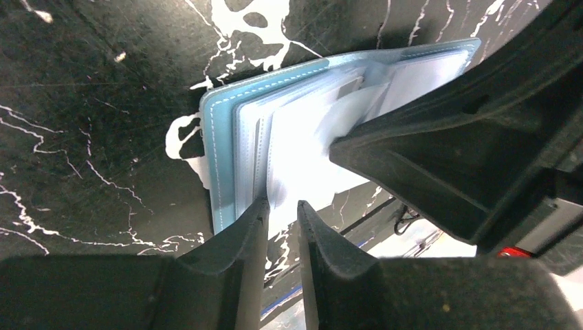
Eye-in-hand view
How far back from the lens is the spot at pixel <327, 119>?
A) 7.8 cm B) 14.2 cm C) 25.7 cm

B

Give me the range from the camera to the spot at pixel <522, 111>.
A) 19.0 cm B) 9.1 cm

B

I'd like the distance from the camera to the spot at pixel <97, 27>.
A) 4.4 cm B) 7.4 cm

B

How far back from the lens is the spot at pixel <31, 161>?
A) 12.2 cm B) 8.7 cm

B

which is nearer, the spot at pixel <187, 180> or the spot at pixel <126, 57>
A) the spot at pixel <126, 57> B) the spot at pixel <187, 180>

A

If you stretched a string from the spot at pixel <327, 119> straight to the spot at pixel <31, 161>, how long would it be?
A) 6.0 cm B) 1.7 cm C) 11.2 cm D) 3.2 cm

C

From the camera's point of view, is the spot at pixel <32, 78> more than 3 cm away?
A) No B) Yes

B

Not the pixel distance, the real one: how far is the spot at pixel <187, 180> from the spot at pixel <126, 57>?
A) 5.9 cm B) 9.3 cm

A

